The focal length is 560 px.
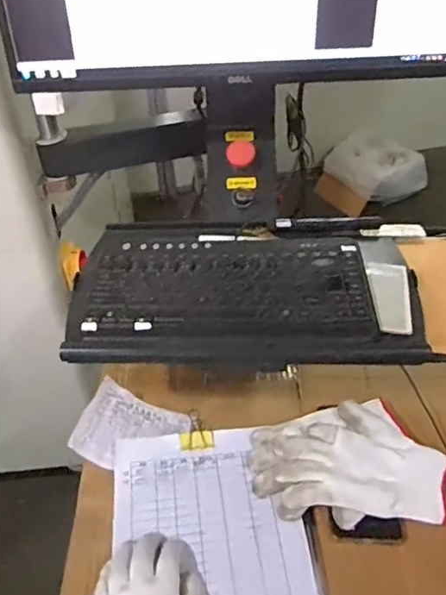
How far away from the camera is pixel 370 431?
2.288 ft

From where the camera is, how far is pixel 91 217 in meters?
1.51

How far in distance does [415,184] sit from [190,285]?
5.373 ft

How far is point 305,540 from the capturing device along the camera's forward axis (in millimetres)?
637

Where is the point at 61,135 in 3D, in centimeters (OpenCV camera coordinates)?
(-24.3, -24.4, 81.5)

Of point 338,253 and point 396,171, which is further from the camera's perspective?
point 396,171

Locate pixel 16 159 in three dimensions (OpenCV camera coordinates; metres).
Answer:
(-0.307, -0.206, 0.805)

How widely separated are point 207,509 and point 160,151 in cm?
51.0

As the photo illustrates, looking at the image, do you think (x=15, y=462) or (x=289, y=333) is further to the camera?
(x=15, y=462)

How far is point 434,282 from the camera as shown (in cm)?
64.6

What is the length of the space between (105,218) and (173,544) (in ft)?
3.56

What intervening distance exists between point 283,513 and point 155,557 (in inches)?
5.82

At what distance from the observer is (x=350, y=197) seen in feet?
6.46

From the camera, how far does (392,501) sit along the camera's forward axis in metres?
0.65

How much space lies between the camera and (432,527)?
63.1 centimetres

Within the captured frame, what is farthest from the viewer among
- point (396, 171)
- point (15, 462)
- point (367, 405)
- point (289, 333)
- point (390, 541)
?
point (396, 171)

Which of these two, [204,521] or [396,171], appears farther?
[396,171]

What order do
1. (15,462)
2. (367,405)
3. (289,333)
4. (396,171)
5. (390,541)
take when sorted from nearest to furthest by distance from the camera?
(289,333) → (390,541) → (367,405) → (15,462) → (396,171)

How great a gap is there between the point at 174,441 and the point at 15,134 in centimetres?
48.3

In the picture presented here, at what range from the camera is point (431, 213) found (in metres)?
2.09

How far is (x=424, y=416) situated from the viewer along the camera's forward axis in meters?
0.72

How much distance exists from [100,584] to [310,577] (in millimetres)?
214

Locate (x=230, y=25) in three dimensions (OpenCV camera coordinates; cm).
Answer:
(0.9, -32.1, 63.4)
